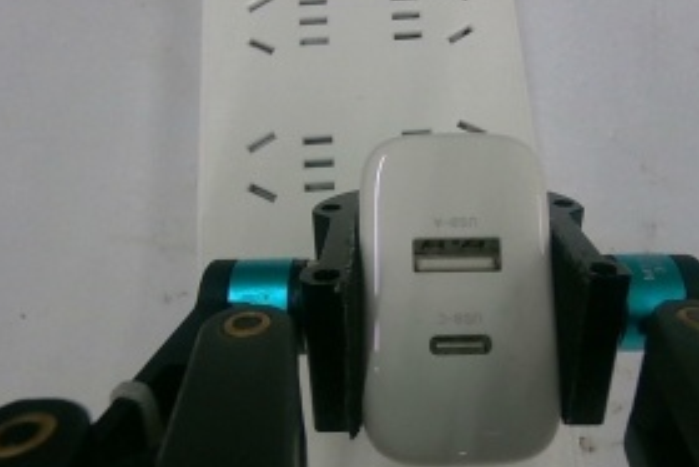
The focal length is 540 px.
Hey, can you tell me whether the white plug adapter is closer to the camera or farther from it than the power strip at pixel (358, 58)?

closer

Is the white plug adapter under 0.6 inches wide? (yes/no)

No

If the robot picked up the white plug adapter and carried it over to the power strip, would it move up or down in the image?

up

